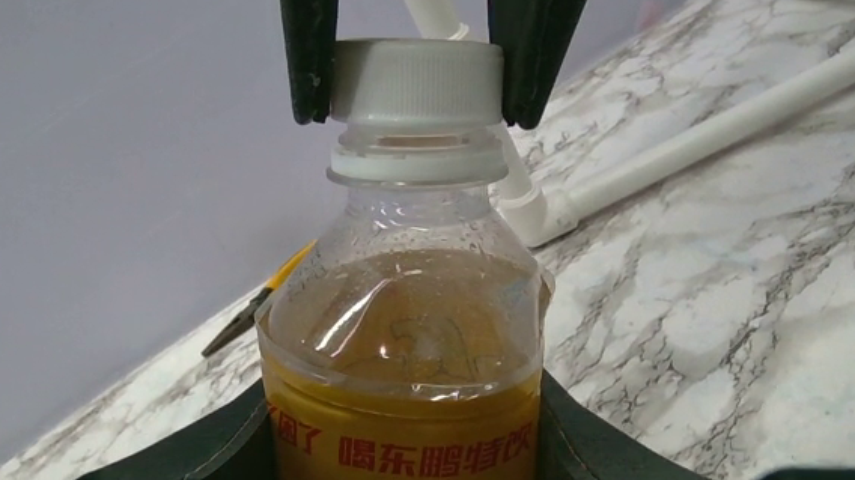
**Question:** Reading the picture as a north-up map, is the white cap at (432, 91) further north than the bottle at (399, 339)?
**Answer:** yes

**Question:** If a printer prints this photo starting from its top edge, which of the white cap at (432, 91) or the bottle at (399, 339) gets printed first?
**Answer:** the white cap

